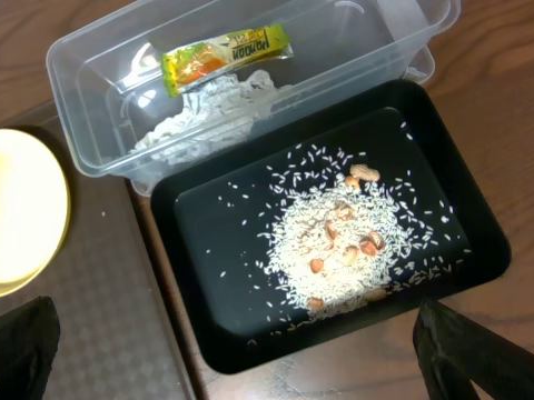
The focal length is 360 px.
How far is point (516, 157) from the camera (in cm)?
33.4
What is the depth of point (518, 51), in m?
0.349
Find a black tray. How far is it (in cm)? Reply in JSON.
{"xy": [369, 122], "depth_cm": 35.9}
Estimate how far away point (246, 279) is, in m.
0.355
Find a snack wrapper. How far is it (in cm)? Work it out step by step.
Location: (198, 61)
Edges: (164, 76), (285, 34)
Apparent size = sqrt((285 - 164)**2 + (76 - 34)**2) = 128 px
True size ~ 13.2 cm
Depth = focal length * true size / apparent size = 360 * 13.2 / 128 = 37.1 cm
